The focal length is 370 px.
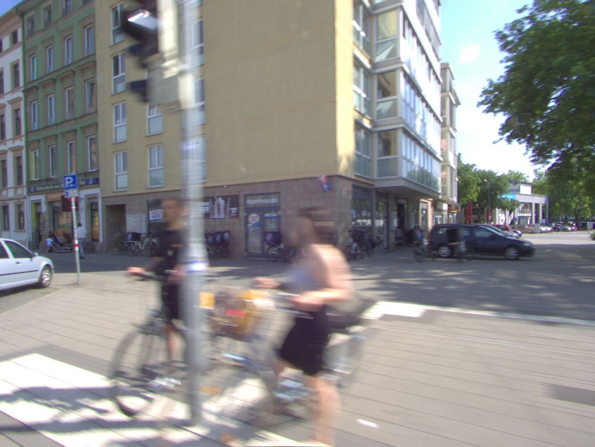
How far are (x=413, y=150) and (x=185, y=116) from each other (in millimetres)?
18723

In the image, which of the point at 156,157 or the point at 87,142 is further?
the point at 87,142

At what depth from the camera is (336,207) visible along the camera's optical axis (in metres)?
14.3

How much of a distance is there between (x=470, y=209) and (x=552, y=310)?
6324 cm

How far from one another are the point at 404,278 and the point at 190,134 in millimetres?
8454

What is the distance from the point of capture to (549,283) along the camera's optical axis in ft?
29.2

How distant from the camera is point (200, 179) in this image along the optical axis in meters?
2.82

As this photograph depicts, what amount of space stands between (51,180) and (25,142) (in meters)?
4.77

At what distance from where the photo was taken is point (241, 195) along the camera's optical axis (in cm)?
1649

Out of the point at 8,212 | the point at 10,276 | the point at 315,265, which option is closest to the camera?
the point at 315,265

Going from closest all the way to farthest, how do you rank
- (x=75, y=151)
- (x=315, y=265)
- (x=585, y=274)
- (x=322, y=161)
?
1. (x=315, y=265)
2. (x=585, y=274)
3. (x=322, y=161)
4. (x=75, y=151)

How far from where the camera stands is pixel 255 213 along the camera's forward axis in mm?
16315

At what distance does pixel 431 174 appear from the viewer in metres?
23.9

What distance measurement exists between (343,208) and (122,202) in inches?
526

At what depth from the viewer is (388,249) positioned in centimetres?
2052

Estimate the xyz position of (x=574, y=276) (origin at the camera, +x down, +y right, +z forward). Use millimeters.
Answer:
(1341, 7284, 9895)

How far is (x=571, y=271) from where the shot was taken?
1110 cm

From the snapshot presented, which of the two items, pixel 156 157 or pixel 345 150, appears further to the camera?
pixel 156 157

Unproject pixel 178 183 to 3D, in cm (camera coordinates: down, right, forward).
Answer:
(-193, -605, 1838)

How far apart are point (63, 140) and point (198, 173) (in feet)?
86.6

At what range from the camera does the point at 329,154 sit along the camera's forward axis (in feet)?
46.9

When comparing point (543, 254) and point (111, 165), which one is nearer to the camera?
point (543, 254)

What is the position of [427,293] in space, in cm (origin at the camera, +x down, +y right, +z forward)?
(147, 284, 811)
